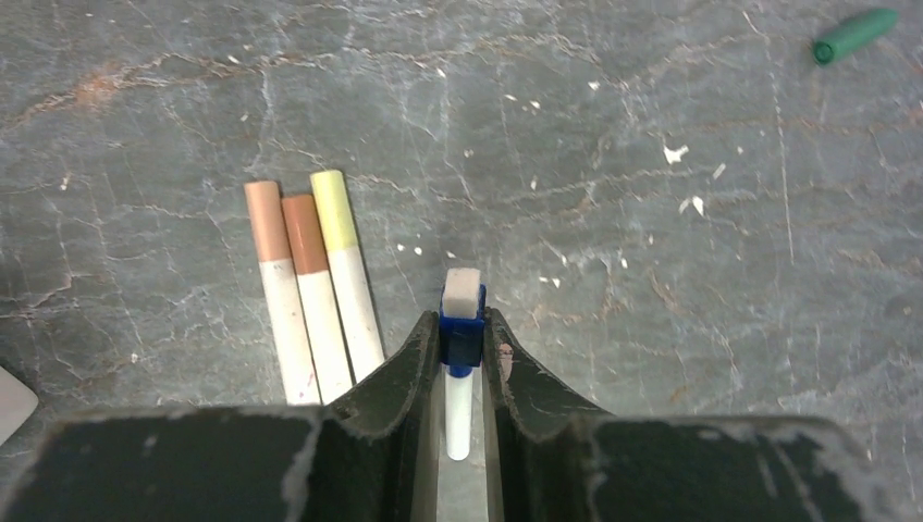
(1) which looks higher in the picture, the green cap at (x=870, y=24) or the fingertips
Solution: The green cap at (x=870, y=24)
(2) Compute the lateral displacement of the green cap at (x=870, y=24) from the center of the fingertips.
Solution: 6.8 in right
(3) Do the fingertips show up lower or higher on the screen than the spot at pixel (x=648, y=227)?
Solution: Lower
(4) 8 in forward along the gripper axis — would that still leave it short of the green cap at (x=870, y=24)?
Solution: Nope
